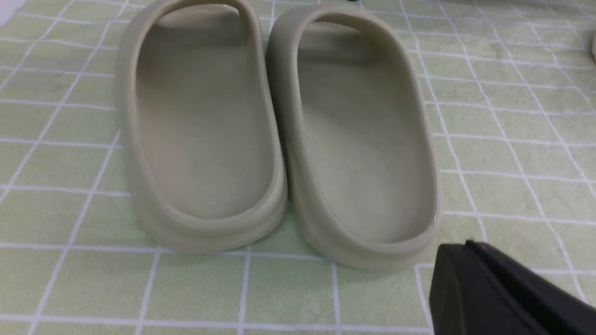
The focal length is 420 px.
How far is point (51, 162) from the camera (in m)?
0.263
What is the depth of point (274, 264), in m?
0.229
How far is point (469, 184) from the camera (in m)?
0.290
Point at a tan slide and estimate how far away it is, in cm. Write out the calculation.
Pixel: (206, 173)
Opposite edges: (122, 137), (273, 111)
Span in pixels = √((273 − 122)² + (137 − 111)²) = 153 px
Physical span ≈ 8.7 cm
Depth = focal length × physical span / span in pixels = 420 × 8.7 / 153 = 23.9 cm
